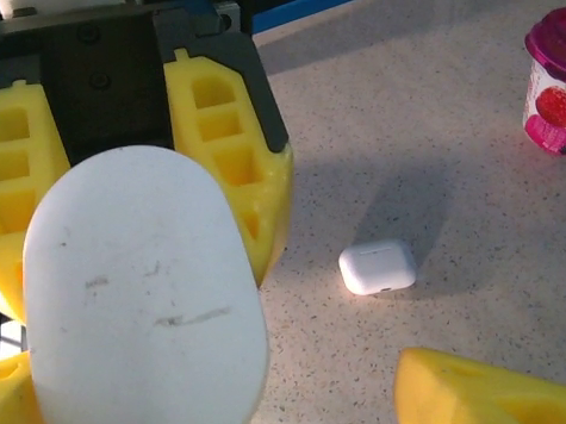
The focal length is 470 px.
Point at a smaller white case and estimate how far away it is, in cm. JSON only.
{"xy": [374, 267], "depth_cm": 37.8}
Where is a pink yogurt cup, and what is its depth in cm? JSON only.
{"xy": [565, 43], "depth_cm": 38.1}
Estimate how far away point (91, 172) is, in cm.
9.1
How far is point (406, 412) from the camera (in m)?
0.09
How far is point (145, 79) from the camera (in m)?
0.15
